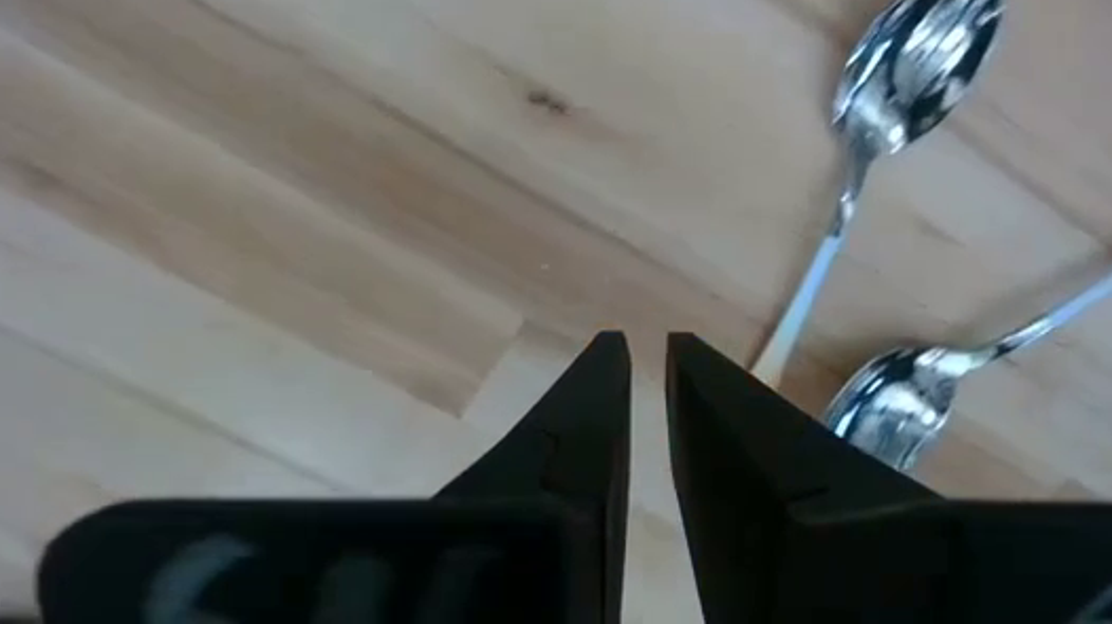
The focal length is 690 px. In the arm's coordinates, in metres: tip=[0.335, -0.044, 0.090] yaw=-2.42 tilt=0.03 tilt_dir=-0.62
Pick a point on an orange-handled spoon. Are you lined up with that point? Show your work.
Orange-handled spoon: pixel (886, 413)
Going straight down, the gripper lands at: (624, 207)
Error right in the image ≈ 0.079 m
Error up in the image ≈ -0.060 m
Image right, in the arm's axes = (cos(yaw), sin(yaw)) = (cos(-2.42), sin(-2.42)) = (-0.751, -0.661)
Image up, in the arm's axes = (-sin(yaw), cos(yaw)) = (0.661, -0.751)
Move = error right * image right + error up * image up = 0.079 * (-0.751, -0.661) + (-0.060) * (0.661, -0.751) = (-0.099, -0.007) m
Goal = tip + move = (0.335, -0.044) + (-0.099, -0.007) = (0.236, -0.051) m
Distance to move = sqrt((-0.099)^2 + (-0.007)^2) = 0.099 m
Lined up (within 0.02 m)? 0.099 >= 0.02, so no
